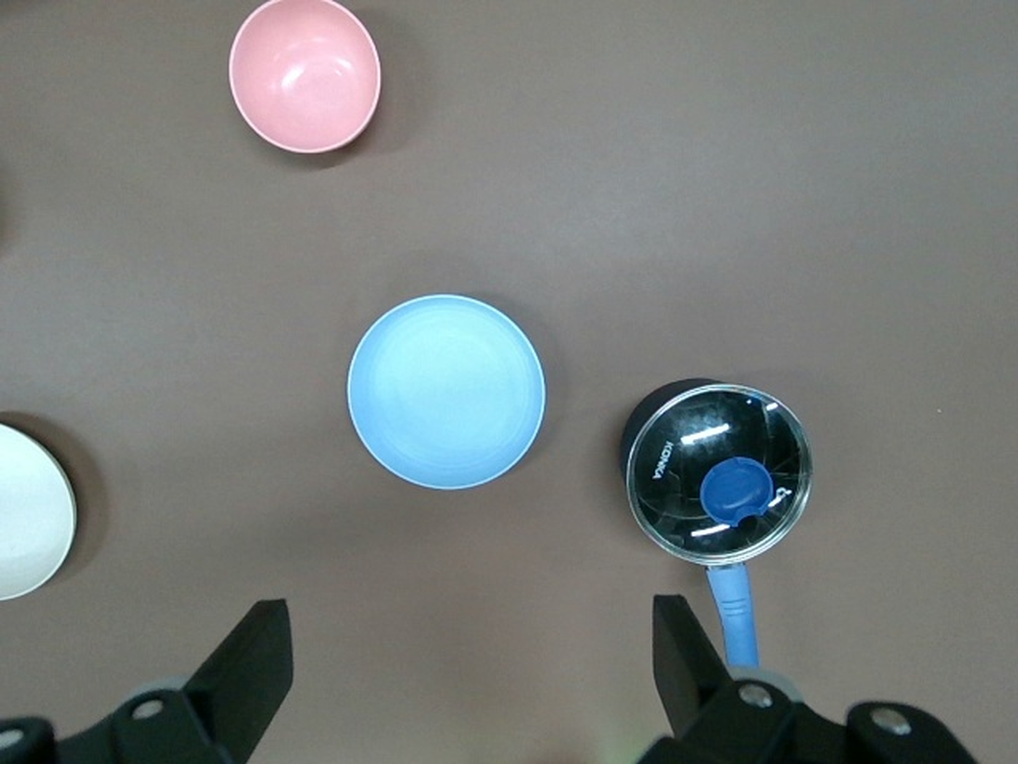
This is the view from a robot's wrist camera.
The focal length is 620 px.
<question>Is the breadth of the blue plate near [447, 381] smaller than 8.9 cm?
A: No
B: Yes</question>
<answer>A: No</answer>
